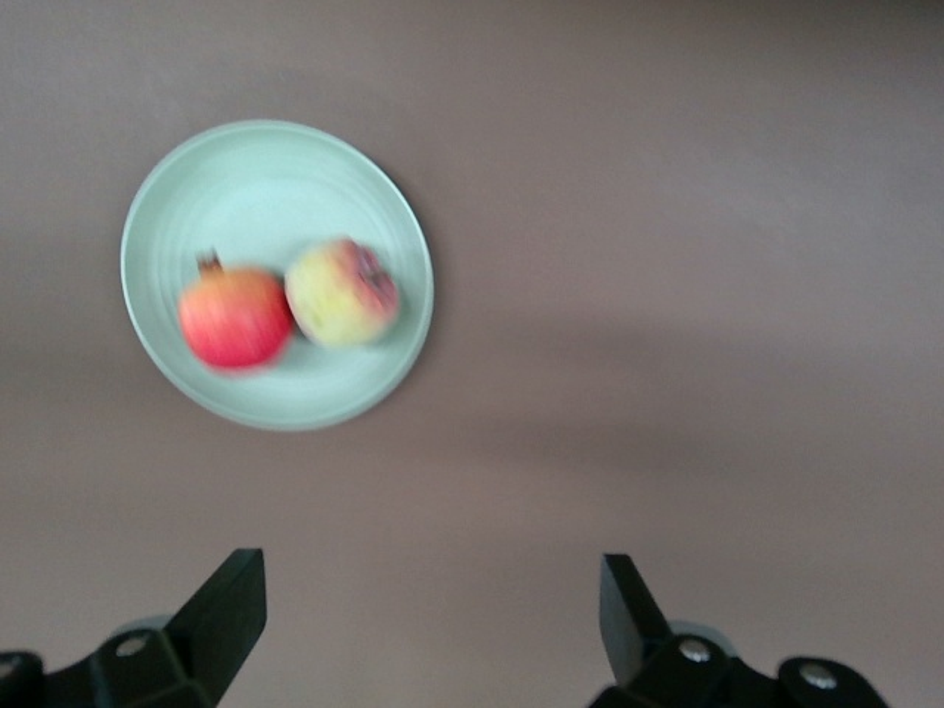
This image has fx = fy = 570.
The green plate is roughly 22.6 cm across.
The fruit at (342, 294) is roughly 7.0 cm across.
